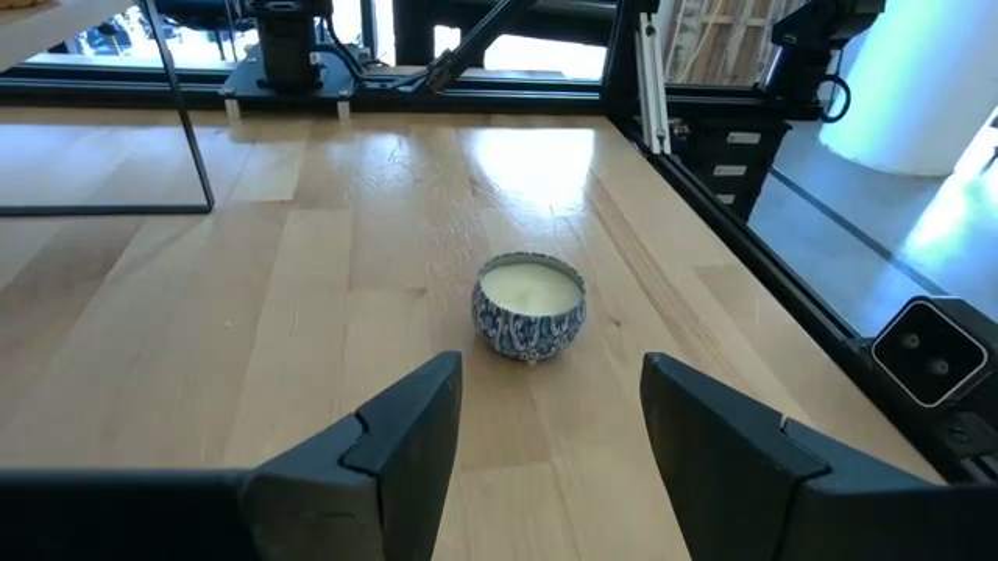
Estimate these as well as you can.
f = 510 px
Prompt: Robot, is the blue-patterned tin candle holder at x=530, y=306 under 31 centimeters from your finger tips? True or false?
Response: true

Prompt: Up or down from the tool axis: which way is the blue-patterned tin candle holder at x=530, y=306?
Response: down

